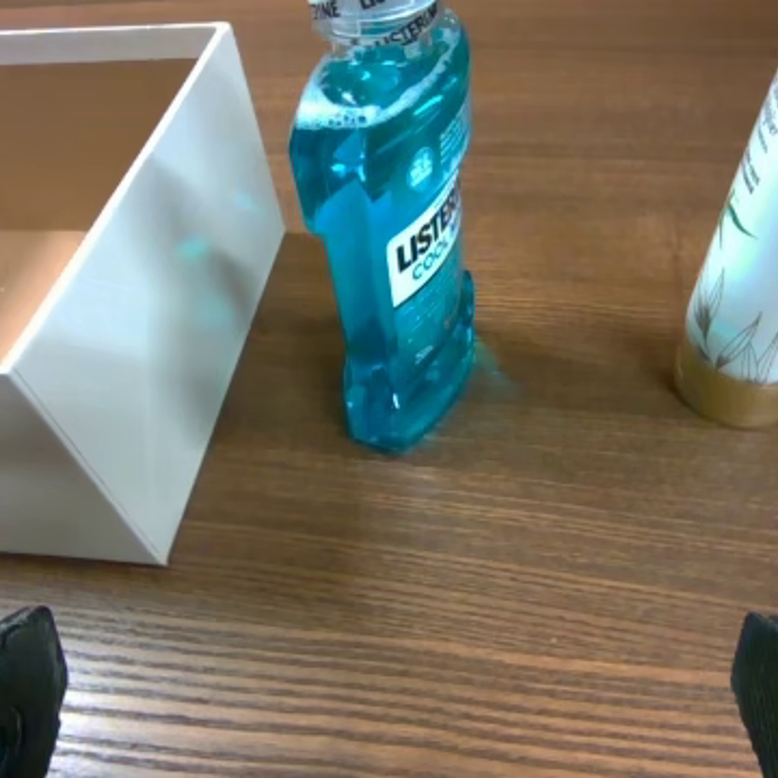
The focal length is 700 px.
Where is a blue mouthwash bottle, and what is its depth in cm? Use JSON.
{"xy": [383, 122], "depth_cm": 17.3}
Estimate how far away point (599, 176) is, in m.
0.365
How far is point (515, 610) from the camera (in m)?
0.219
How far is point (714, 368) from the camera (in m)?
0.244
